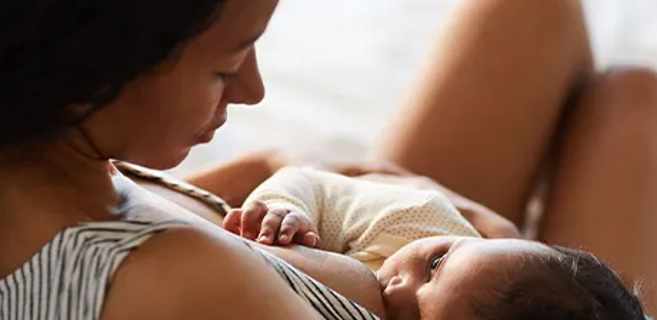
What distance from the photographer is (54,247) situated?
2.65ft

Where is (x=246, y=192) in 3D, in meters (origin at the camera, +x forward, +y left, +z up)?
(1.36, 0.09, -0.04)

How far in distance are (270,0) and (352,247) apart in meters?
0.41

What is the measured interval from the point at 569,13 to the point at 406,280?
1.96ft

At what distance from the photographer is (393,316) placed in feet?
3.29

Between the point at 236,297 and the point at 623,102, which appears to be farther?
the point at 623,102

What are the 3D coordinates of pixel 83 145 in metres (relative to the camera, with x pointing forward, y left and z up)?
(0.84, 0.17, 0.01)

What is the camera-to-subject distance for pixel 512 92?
143 centimetres

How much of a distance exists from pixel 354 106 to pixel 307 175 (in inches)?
26.5

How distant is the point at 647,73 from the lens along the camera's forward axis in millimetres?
1492

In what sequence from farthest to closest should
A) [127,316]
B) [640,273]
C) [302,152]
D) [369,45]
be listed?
[369,45]
[302,152]
[640,273]
[127,316]

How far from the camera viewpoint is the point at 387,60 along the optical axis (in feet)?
6.67

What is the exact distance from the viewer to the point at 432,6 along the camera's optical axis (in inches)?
86.0

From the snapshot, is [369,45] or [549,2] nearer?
[549,2]

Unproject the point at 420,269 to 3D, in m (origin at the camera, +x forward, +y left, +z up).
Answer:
(1.03, -0.08, -0.09)

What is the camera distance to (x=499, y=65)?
1.45m

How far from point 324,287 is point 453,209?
0.33m

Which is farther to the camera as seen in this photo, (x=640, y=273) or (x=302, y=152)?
(x=302, y=152)

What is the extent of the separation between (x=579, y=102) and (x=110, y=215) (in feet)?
2.66

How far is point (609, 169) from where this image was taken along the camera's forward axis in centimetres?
138

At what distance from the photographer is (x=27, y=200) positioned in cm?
83

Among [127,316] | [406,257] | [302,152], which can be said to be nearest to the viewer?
[127,316]

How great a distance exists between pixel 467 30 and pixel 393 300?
56cm
